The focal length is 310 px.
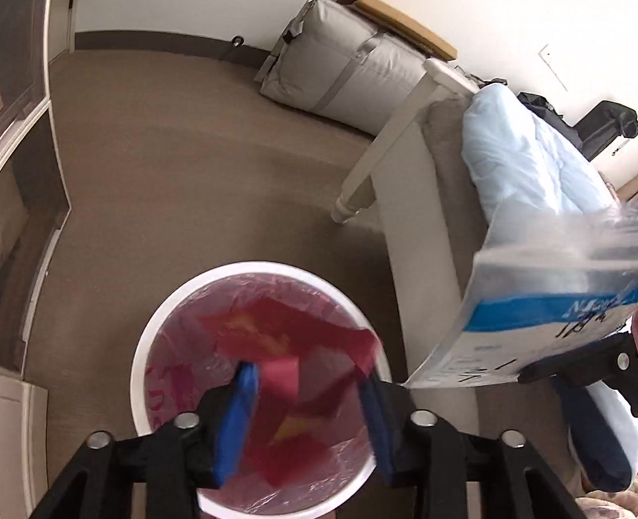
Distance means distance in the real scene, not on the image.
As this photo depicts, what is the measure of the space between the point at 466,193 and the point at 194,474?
388mm

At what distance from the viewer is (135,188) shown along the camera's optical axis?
58.9 cm

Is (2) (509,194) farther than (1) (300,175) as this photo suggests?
No

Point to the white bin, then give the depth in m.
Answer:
[174, 305], 0.252 m

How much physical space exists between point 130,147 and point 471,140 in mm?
749

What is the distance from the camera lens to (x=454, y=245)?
365 millimetres

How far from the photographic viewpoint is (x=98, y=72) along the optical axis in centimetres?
72.1

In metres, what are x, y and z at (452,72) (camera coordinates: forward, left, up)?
(0.444, -0.244, 0.350)

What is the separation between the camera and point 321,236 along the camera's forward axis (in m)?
0.75

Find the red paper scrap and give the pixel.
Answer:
(298, 349)

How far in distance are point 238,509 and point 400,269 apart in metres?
0.41

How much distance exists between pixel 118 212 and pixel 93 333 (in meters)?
0.27

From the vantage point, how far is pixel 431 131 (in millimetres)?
445

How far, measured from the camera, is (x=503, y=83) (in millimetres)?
1007

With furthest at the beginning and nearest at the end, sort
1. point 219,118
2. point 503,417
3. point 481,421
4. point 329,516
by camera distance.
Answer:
1. point 219,118
2. point 329,516
3. point 481,421
4. point 503,417

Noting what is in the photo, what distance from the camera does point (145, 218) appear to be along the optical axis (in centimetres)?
56.9

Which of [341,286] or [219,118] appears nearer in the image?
[341,286]

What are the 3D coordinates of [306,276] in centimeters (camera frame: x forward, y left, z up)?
(32.6, 1.3, -1.8)

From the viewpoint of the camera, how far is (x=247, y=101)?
0.92 metres
